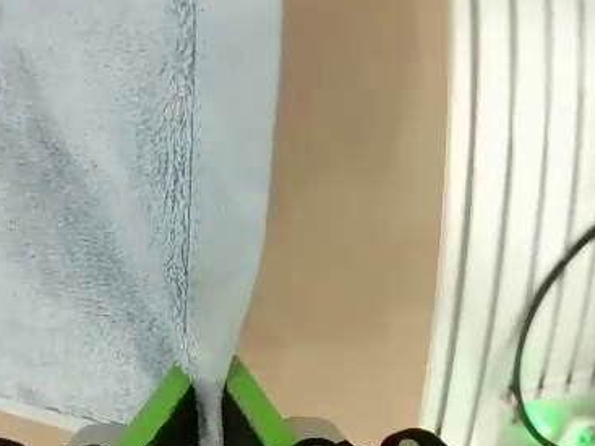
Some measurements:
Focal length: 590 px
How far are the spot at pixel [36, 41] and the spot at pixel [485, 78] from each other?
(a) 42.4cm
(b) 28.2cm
b
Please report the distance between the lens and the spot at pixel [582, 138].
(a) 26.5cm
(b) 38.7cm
b
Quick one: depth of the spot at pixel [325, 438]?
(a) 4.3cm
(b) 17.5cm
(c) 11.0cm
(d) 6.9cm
c
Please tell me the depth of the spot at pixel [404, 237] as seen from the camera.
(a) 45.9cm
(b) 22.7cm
b
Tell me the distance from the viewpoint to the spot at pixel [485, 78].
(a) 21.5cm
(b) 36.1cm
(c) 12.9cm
b
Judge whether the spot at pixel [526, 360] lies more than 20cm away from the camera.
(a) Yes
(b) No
a
